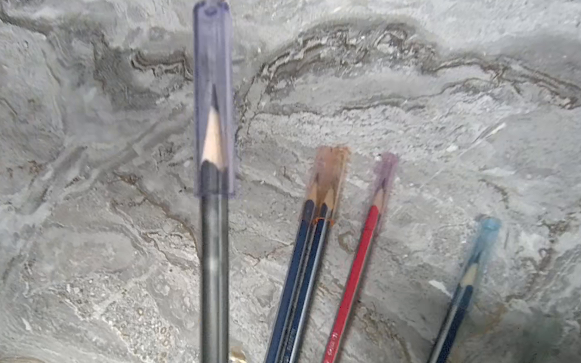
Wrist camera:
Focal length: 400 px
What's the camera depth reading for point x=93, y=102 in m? 0.322 metres.
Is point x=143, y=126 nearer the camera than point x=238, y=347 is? No.
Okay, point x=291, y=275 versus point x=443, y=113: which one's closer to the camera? Point x=291, y=275.
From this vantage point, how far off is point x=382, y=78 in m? 0.284 metres.
